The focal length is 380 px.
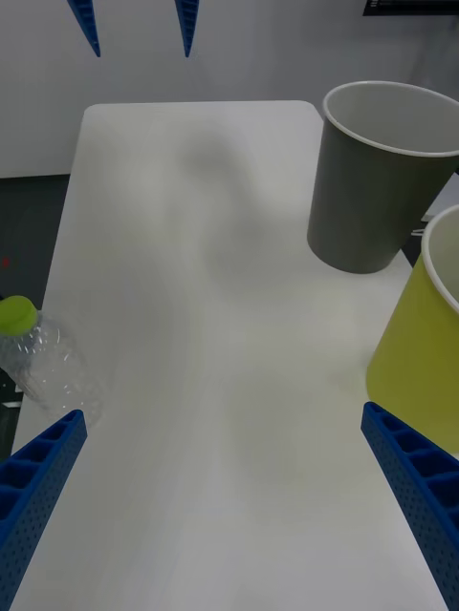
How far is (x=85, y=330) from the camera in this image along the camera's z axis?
0.529m

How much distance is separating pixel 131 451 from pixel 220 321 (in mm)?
217

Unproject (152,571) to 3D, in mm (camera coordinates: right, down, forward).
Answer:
(-71, 257, 363)

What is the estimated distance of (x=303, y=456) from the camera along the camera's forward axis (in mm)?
441

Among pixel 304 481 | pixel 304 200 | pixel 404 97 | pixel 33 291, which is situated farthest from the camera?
pixel 33 291

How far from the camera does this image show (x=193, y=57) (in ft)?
5.326

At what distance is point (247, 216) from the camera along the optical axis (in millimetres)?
708

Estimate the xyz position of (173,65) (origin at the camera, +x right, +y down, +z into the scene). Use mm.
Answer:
(-227, -1069, 1631)

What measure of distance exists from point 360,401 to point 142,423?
0.908 feet

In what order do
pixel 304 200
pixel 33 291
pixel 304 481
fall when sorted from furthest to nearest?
pixel 33 291
pixel 304 200
pixel 304 481

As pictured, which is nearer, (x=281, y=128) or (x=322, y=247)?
(x=322, y=247)

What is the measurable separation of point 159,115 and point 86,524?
90.2cm

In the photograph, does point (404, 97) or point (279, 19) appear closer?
point (404, 97)

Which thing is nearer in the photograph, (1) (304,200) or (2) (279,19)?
(1) (304,200)

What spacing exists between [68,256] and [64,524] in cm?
40.0

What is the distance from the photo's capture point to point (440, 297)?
0.302 m

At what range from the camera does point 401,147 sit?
599 mm

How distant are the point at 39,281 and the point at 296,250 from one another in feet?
4.098

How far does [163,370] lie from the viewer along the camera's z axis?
500 mm

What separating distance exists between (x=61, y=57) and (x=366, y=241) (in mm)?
1605

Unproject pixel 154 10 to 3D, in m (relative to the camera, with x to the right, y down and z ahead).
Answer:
(-0.281, -1.180, 1.468)

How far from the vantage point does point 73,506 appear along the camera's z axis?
15.39 inches

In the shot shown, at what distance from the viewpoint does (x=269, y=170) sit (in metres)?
0.807
